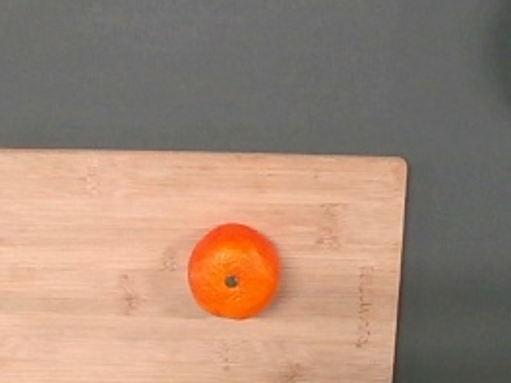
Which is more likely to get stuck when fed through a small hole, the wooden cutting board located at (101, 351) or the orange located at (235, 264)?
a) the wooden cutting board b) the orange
a) the wooden cutting board
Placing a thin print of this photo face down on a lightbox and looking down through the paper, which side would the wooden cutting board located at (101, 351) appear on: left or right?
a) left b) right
b) right
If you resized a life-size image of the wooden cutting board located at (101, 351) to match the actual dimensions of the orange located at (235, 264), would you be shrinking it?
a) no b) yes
b) yes
